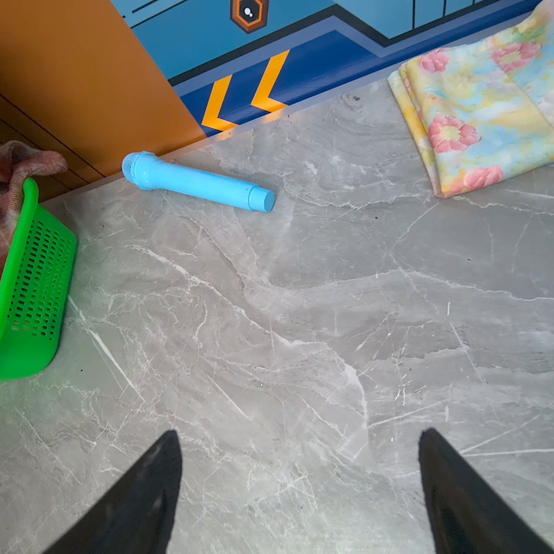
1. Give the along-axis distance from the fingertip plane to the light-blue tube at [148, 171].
Approximately 36.6 cm
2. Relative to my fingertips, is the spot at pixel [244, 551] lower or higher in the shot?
Lower
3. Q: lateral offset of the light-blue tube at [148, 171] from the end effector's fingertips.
Left: 19.6 cm
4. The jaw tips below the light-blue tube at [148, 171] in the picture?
Yes
